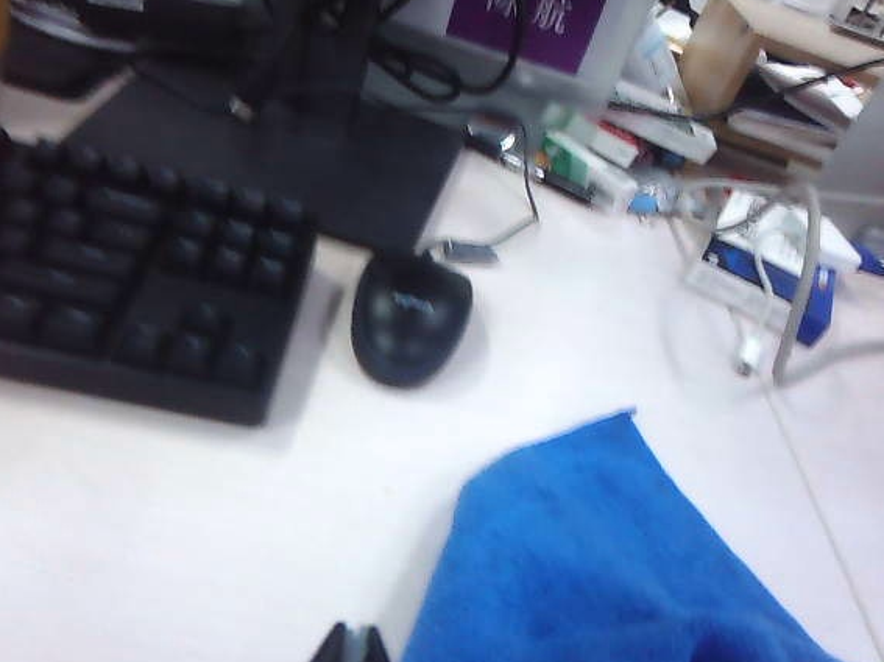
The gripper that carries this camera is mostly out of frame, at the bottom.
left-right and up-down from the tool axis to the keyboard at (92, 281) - left: 5.3 in and down: 1.6 in
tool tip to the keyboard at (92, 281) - 10.0 in
